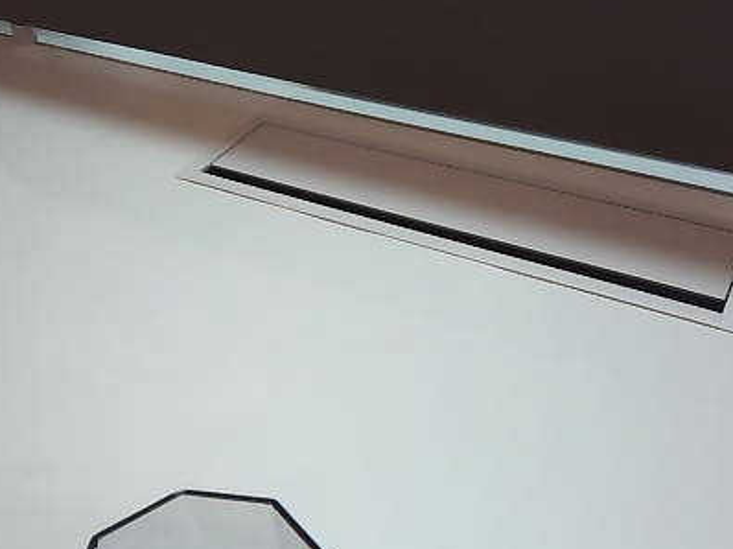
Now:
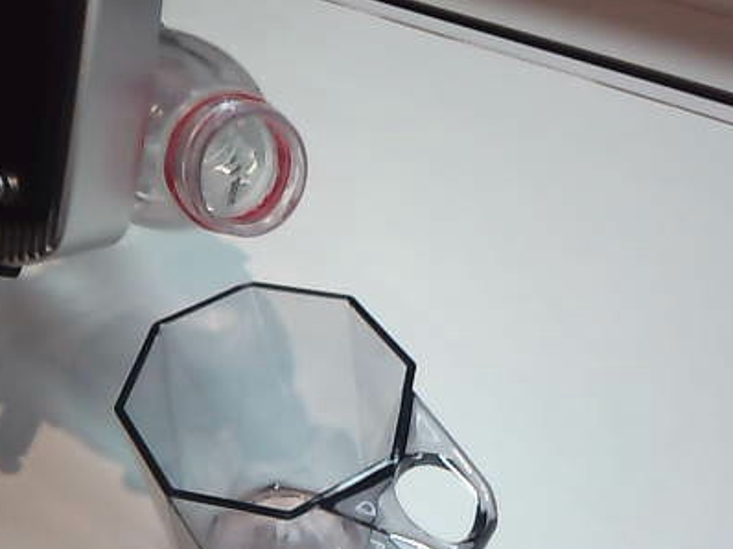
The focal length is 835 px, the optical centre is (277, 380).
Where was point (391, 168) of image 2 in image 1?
[317, 352]
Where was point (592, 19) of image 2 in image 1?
[488, 210]
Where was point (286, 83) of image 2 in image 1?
[218, 276]
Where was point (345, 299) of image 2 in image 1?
[270, 503]
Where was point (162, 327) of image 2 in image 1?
[101, 539]
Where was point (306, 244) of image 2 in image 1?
[241, 428]
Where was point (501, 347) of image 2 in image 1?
[426, 521]
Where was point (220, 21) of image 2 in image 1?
[156, 221]
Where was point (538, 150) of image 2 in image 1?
[449, 330]
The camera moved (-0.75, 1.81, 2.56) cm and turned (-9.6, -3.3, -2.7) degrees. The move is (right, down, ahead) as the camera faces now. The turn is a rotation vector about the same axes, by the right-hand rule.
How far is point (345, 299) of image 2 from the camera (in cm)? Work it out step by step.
Same point in image 1: (270, 503)
Lens distortion: small
Without the rotation = (270, 503) rotated by (9.6, 3.3, 2.7) degrees = (316, 363)
Parallax in y = 363 - 299 = 64 px
Pixels from centre = 363 - 380 = -17 px
Depth = (focal length * move down - pixels from centre * move ahead) / parallax = (835 * 1.81 - (-17) * 2.56) / 64 = (1511.35 - (-43.52)) / 64 = 1554.87 / 64 = 24.3 cm
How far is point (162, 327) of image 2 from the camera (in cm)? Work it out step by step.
Same point in image 1: (101, 539)
Lens distortion: small
Without the rotation = (101, 539) rotated by (9.6, 3.3, 2.7) degrees = (149, 389)
Parallax in y = 389 - 327 = 62 px
Pixels from centre = 389 - 380 = 9 px
Depth = (focal length * move down - pixels from centre * move ahead) / parallax = (835 * 1.81 - 9 * 2.56) / 62 = (1511.35 - 23.04) / 62 = 1488.31 / 62 = 24.0 cm
